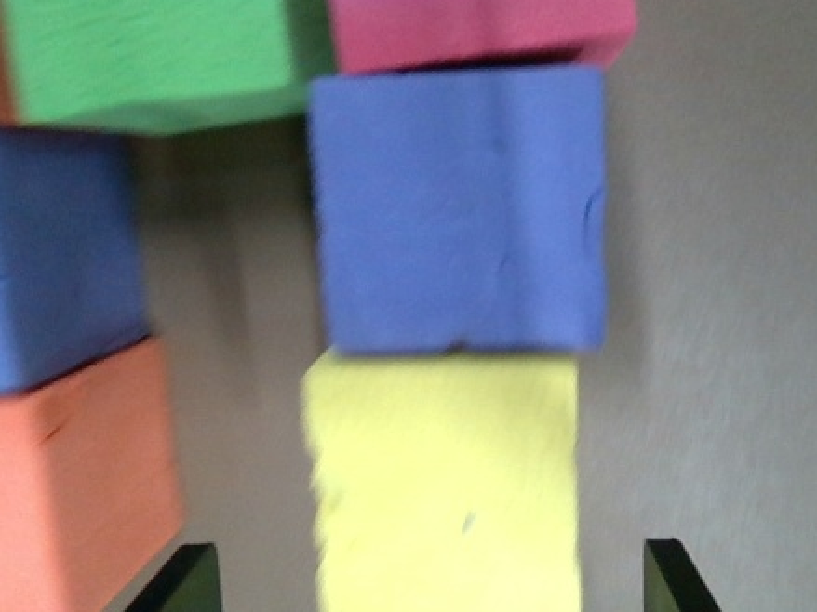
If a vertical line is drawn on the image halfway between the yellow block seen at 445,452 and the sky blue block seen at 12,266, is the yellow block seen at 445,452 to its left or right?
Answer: Right
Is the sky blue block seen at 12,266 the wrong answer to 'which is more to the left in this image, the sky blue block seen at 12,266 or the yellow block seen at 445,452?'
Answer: No
